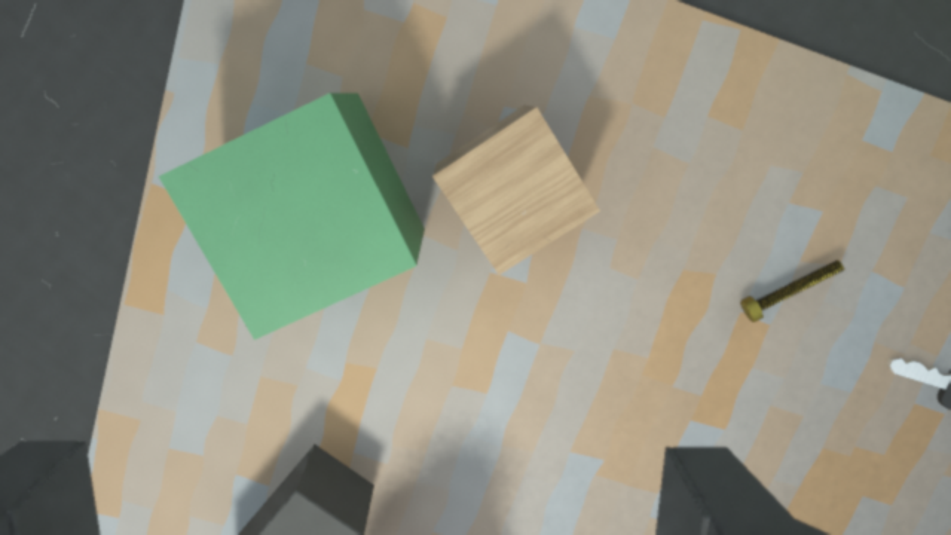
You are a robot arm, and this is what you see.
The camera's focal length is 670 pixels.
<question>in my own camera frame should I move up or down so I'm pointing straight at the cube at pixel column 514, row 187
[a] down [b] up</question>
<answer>b</answer>
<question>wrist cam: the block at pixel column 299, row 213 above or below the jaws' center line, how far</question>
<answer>2.0 cm up</answer>
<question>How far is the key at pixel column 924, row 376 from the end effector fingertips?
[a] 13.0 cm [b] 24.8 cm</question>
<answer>b</answer>
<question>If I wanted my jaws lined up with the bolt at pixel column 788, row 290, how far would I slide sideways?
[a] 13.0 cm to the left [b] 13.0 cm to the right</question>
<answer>b</answer>
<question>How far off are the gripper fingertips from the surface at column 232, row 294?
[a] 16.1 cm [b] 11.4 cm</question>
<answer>b</answer>
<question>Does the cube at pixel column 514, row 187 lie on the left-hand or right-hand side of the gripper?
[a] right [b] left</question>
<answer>a</answer>
